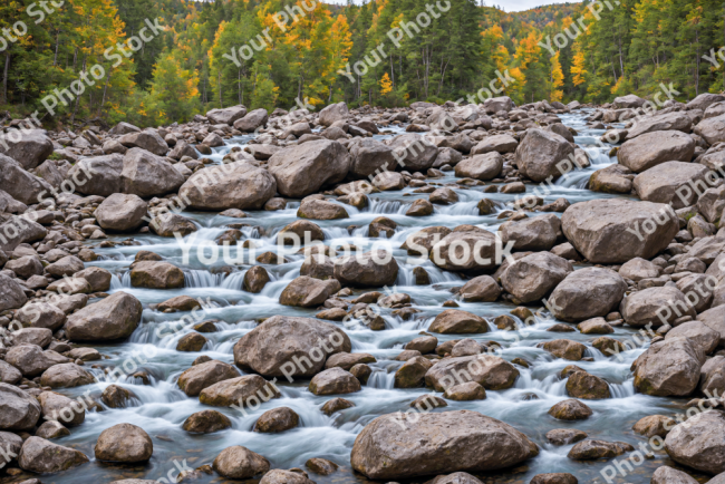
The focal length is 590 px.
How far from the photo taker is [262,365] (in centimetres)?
902

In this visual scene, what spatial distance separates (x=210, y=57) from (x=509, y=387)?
60430 millimetres

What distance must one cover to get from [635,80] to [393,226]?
57.9 metres

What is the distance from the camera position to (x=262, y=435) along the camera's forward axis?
25.0 ft

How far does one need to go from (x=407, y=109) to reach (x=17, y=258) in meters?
37.3

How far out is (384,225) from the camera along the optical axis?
16578mm

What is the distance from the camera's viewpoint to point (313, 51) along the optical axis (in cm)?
5553

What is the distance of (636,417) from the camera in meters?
7.72

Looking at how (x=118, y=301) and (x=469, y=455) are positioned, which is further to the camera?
(x=118, y=301)

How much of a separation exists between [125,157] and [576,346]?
1565 cm

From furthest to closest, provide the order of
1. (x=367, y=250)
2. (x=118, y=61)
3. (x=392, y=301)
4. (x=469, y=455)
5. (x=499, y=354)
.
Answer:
(x=118, y=61), (x=367, y=250), (x=392, y=301), (x=499, y=354), (x=469, y=455)

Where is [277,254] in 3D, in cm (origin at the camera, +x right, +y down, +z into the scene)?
(-215, 32, 1495)

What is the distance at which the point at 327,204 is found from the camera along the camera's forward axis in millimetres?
17953

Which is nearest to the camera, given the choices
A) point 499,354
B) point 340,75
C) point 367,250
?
point 499,354

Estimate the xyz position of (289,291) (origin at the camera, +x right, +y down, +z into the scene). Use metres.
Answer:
(-1.50, 1.02, 12.23)

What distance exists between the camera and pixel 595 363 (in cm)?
937

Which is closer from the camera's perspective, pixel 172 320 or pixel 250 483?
pixel 250 483

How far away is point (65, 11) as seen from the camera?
35344mm

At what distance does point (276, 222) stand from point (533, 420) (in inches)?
441

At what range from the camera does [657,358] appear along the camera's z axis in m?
8.45

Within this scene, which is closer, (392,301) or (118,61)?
(392,301)

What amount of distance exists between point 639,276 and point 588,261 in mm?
1458

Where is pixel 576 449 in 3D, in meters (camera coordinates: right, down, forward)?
(2.44, 2.38, 6.80)
